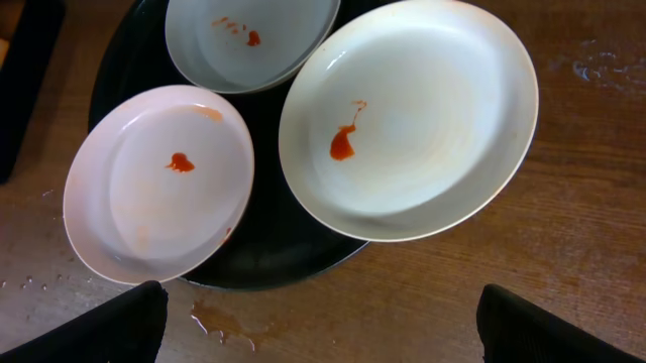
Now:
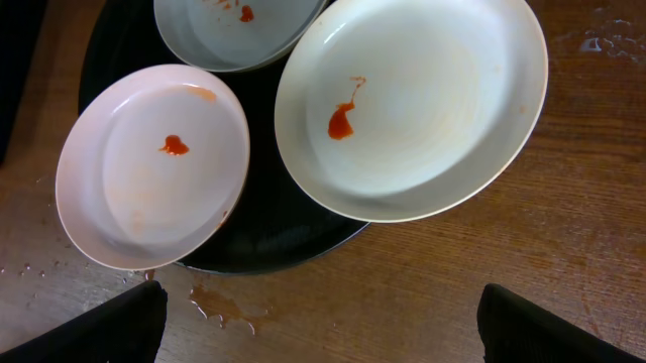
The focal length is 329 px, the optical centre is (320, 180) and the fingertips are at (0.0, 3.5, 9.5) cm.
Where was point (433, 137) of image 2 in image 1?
[431, 160]
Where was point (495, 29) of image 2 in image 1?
[488, 60]
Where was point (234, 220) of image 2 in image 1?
[237, 236]
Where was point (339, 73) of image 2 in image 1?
[341, 97]
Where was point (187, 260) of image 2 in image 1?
[190, 276]
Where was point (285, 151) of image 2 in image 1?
[287, 170]
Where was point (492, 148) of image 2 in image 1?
[487, 172]
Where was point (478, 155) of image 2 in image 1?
[474, 178]
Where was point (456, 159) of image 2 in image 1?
[453, 181]
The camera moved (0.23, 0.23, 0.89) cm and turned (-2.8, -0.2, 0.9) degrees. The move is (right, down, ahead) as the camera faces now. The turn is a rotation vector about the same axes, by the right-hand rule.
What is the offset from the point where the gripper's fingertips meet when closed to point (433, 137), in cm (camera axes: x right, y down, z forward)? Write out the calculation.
Match in image 1: (431, 160)
Lens distortion: small
Corrected for the turn = (431, 160) rotated by (2.8, 0.2, -0.9) degrees = (432, 142)
Parallax in y = 142 - 137 = 5 px, too small to triangulate
Depth ≈ 22.5 cm
Right of the camera = (x - centre x) * depth / focal length = (433 - 320) * 22.5 / 329 = 7.7 cm
Down from the camera = (y - centre y) * depth / focal length = (137 - 180) * 22.5 / 329 = -2.9 cm
From the fingertips = (right, down, depth) - fingertips = (7.7, -2.9, 22.5) - (0.0, 3.5, 9.5) = (7.7, -6.4, 13.0) cm
Would closing now pinch that exact spot? no
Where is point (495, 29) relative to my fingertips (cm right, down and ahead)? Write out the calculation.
Match in image 1: (488, 60)
Lens distortion: small
Corrected for the turn = (488, 60) rotated by (2.8, 0.2, -0.9) degrees = (491, 38)
Parallax in y = 38 - 29 = 9 px, too small to triangulate
Depth ≈ 21.3 cm
Right of the camera ≈ 11.5 cm
Down from the camera ≈ -9.9 cm
From the fingertips = (right, down, depth) - fingertips = (11.5, -9.9, 21.3) - (0.0, 3.5, 9.5) = (11.5, -13.4, 11.8) cm
Would closing now pinch that exact spot? no
